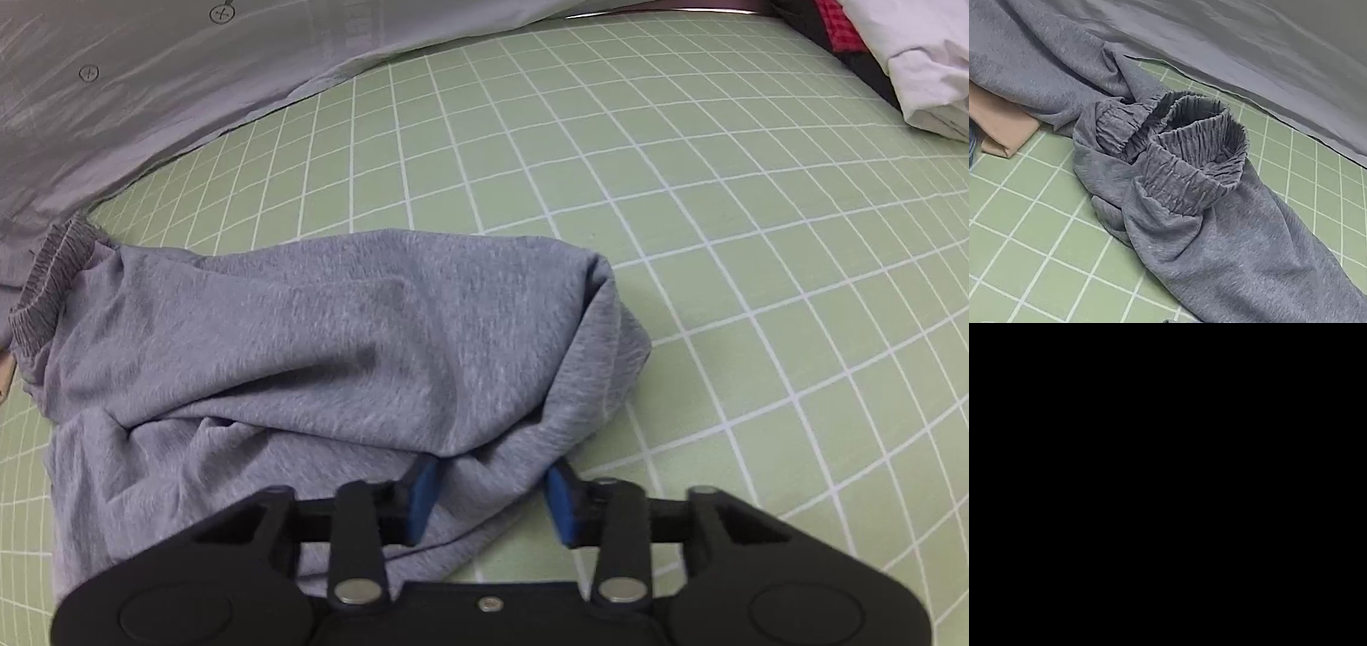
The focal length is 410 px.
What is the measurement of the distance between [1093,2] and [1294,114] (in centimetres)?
31.3

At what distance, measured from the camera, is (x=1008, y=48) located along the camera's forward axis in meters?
0.453

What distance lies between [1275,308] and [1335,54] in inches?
13.97

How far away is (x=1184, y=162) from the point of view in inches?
14.50

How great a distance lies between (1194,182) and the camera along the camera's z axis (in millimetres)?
356

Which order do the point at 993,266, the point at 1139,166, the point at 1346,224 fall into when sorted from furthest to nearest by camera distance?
the point at 1346,224, the point at 1139,166, the point at 993,266

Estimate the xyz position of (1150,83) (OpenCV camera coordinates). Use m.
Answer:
(-0.019, -0.090, 0.485)

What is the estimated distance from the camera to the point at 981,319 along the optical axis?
0.923 ft

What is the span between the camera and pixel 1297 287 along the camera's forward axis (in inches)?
13.98

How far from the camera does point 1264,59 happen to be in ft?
1.831

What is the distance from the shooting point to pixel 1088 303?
12.45 inches

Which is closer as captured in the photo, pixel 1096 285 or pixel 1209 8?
pixel 1096 285

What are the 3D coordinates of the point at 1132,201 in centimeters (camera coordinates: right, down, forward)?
(-2.9, 3.3, 35.3)

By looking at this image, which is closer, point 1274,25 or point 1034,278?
point 1034,278

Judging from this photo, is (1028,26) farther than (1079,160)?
Yes

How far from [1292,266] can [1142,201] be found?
141mm

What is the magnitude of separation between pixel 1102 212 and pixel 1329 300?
22.6 centimetres

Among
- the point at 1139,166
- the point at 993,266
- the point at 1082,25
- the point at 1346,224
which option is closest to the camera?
the point at 993,266

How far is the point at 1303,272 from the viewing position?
35.9 centimetres

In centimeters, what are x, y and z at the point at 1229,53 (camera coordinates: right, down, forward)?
(8.5, -14.9, 56.7)

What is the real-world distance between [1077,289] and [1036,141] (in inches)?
6.70

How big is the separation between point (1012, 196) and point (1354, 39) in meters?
0.447

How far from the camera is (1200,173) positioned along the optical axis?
0.362 meters
